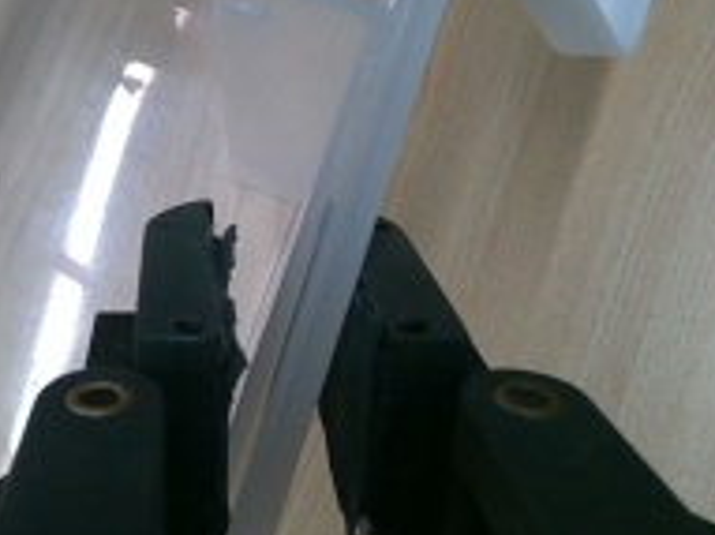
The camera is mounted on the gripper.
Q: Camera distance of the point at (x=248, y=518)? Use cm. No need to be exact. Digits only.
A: 8
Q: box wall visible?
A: yes
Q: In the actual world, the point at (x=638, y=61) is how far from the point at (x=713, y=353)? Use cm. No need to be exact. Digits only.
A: 6
